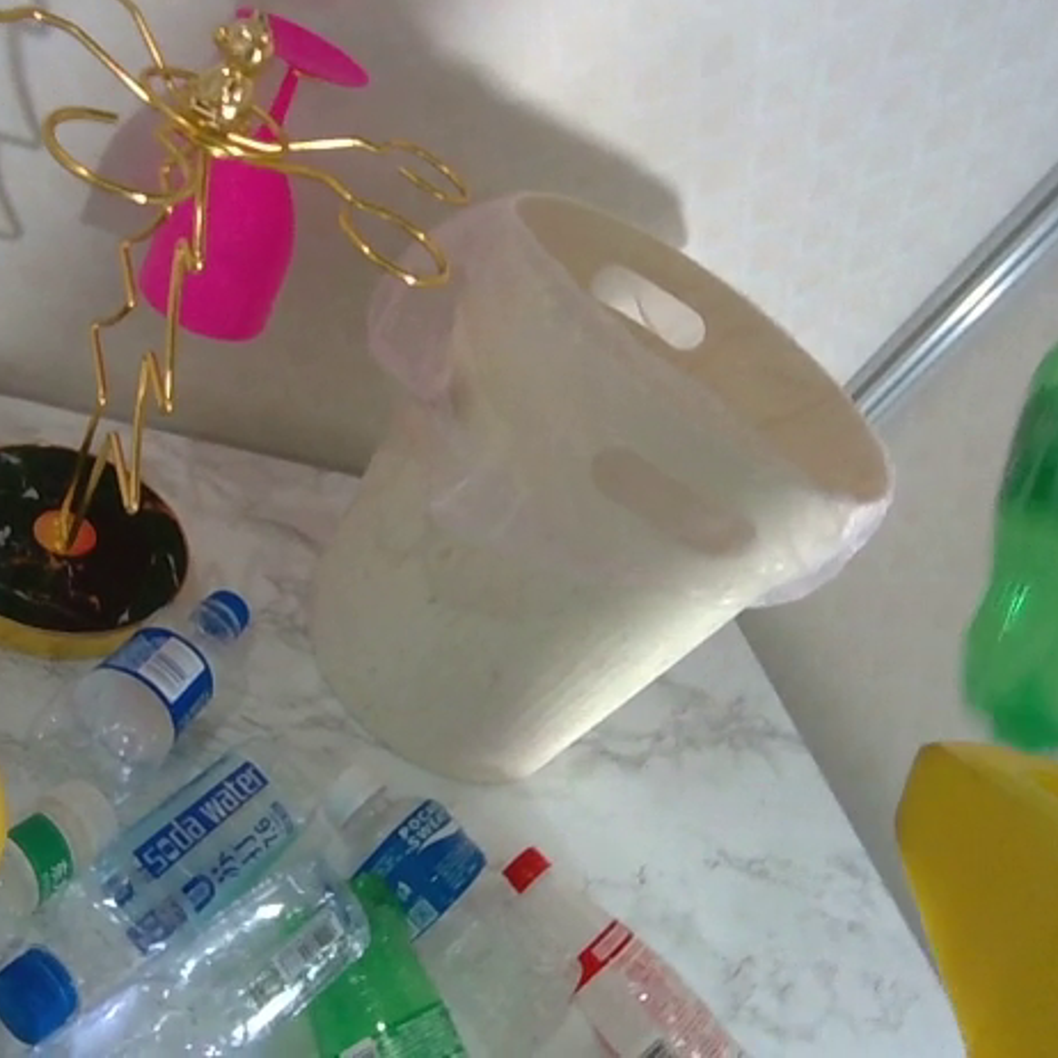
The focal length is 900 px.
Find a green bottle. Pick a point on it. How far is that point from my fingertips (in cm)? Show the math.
Where the fingertips would meet: pixel (450, 784), depth ≈ 9.5 cm
Green bottle: pixel (381, 1011), depth ≈ 39.5 cm
Forward = object depth − fingertip depth = 39.5 − 9.5 = 30.0 cm
Right of the fingertips ≈ -2.8 cm
Down from the fingertips ≈ 19.5 cm
Total distance = √(forward² + right² + down²) = √(30.0² + (-2.8)² + 19.5²) = 35.9 cm
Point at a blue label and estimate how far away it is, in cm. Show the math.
Pixel: (427, 862)
Edge pixels: (395, 892), (464, 831)
Span in the image = √((464 − 395)² + (892 − 831)²) = 92 px
True span ≈ 4.7 cm
Depth = focal length × true span / span in the image = 900 × 4.7 / 92 = 46.0 cm
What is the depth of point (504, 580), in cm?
46.9
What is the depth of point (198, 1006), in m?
0.36
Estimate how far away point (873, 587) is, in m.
0.86
